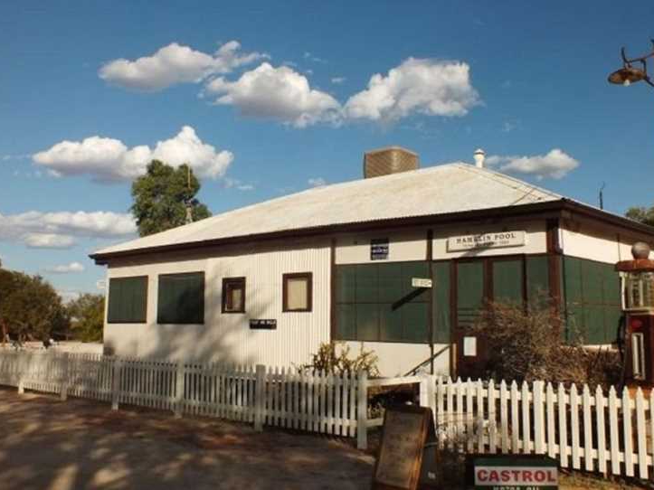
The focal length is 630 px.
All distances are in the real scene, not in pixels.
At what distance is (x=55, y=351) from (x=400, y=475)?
11983mm

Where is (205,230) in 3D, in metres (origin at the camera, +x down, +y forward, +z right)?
(-0.44, 19.60, -3.79)

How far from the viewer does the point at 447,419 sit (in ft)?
27.5

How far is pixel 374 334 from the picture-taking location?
13.8 meters

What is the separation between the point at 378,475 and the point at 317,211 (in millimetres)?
11400

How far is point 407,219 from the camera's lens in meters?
13.2

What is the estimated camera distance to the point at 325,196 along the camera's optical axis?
1936cm

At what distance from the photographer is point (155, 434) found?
9991 millimetres

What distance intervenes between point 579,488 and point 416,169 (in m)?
14.1

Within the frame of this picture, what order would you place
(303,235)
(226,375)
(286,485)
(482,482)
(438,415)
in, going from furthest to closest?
(303,235)
(226,375)
(438,415)
(286,485)
(482,482)

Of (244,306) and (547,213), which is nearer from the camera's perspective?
(547,213)

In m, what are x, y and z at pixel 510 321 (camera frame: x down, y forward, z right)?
(1.20, 9.91, 2.87)

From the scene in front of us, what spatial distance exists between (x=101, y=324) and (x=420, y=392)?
133 ft

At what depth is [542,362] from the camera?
9240 mm

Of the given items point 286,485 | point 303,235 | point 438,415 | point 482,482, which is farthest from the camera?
point 303,235

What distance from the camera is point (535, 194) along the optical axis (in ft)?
40.5

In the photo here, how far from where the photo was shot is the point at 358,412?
30.5ft

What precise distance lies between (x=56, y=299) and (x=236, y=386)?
52.1 meters

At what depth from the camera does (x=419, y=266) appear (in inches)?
524

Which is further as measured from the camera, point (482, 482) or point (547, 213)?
point (547, 213)

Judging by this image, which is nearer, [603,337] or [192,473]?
[192,473]

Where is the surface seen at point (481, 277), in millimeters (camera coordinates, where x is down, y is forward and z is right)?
(630, 12402, 3032)

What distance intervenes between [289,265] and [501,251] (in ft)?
18.2
